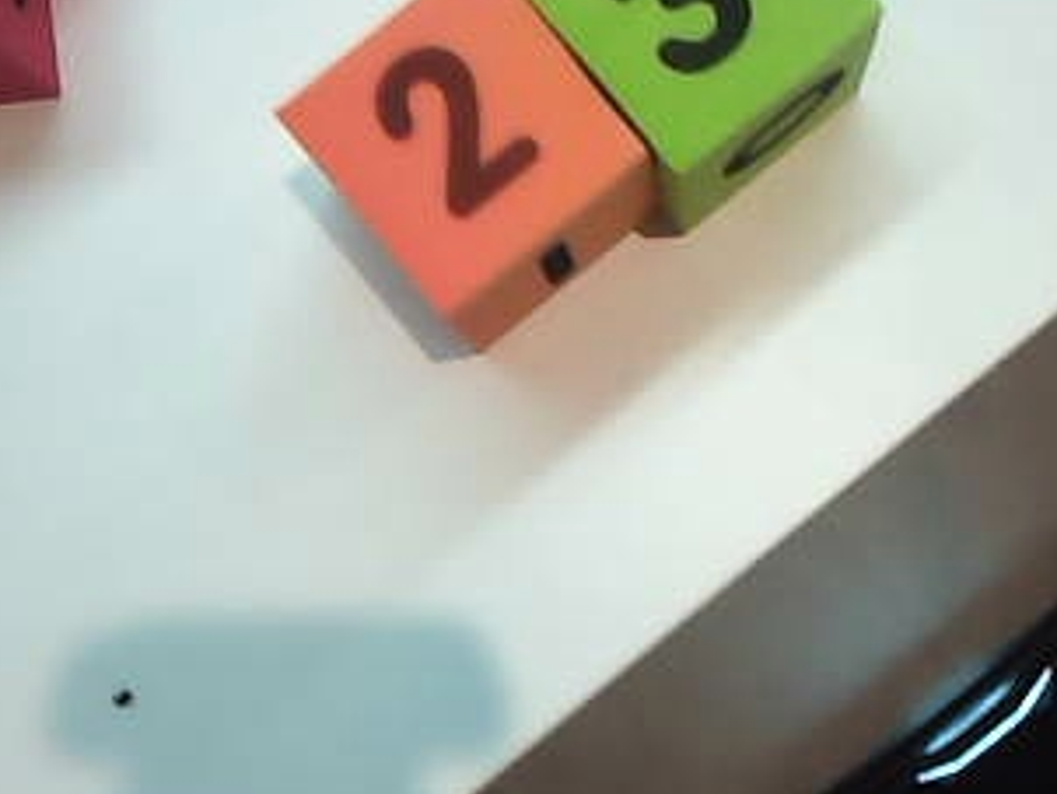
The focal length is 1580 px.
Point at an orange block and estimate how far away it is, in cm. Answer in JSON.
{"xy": [460, 127], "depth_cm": 29.4}
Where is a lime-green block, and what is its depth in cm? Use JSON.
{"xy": [719, 19], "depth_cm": 29.5}
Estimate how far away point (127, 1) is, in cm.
34.6
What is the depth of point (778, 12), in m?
0.295
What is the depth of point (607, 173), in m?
0.292
